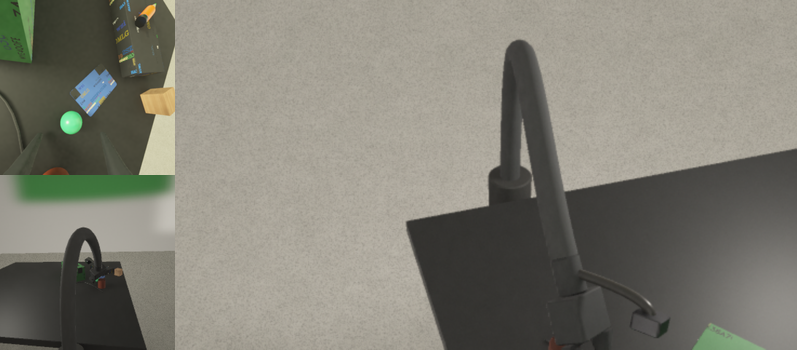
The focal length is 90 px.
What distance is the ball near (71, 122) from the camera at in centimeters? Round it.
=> Approximately 11 cm
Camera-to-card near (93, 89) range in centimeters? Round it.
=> Approximately 16 cm
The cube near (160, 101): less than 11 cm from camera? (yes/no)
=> No
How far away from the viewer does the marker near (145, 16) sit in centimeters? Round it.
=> Approximately 17 cm
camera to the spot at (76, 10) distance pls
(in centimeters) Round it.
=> Approximately 17 cm
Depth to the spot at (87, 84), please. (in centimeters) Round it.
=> Approximately 16 cm
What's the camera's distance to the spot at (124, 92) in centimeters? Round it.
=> Approximately 20 cm
